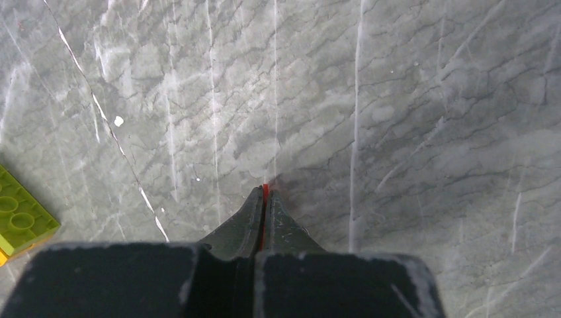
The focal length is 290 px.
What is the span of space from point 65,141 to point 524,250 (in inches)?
10.76

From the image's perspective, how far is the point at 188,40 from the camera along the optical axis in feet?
0.486

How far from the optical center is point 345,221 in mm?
156

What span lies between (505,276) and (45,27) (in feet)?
0.948

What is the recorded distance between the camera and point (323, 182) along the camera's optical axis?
0.153 meters

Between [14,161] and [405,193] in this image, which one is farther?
[14,161]

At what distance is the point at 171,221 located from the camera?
0.186 metres

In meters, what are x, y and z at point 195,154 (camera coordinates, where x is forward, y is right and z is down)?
(0.167, -0.049, -0.004)

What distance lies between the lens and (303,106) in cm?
14.4

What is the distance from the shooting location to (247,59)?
14.3 cm

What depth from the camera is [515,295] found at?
145 mm

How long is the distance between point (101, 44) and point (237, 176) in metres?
0.108

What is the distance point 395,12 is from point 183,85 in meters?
0.111

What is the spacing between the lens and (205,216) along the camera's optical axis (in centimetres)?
17.8

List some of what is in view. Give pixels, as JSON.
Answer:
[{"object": "keys", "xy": [265, 191]}]

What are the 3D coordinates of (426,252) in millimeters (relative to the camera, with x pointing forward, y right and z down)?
(150, 77, 48)

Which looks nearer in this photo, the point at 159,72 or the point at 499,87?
the point at 499,87

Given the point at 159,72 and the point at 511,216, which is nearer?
the point at 511,216
